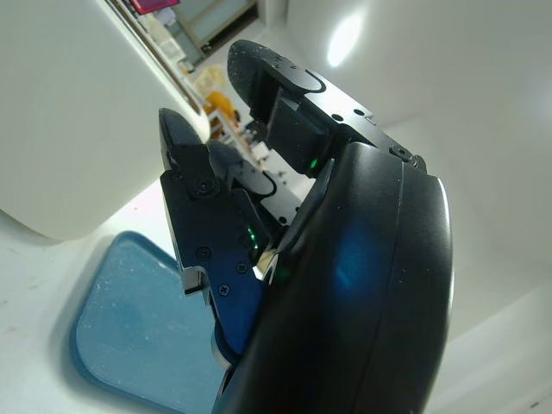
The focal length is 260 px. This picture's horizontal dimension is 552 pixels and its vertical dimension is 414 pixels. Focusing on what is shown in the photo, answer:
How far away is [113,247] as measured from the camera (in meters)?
0.265

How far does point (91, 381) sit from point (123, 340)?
0.130 feet

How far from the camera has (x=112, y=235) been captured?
27.9cm

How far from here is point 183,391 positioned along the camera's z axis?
9.29 inches

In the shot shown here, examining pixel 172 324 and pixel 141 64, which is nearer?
pixel 141 64

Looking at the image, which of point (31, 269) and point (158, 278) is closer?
point (31, 269)

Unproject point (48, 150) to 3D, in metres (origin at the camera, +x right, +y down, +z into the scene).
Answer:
(-0.152, -0.036, 0.179)

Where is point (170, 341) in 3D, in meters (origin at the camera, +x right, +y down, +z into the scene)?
(-0.097, 0.139, 0.259)

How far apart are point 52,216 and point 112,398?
146 mm

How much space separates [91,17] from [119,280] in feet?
0.698

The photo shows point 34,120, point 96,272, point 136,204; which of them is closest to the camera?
point 34,120

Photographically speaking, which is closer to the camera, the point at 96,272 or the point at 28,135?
the point at 28,135

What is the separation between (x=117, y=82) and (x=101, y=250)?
0.165 m

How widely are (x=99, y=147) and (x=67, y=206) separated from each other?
0.200 feet

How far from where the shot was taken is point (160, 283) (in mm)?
295

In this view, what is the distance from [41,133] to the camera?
0.172 m

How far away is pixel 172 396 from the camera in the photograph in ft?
0.732

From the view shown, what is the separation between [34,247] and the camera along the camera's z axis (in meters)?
0.198

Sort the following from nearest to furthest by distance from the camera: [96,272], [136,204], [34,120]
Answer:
[34,120], [96,272], [136,204]

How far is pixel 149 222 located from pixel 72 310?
0.159 m

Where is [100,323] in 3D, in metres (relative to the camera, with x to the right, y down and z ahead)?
(-0.135, 0.098, 0.209)

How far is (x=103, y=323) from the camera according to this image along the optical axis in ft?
0.692

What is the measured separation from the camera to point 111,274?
9.67 inches
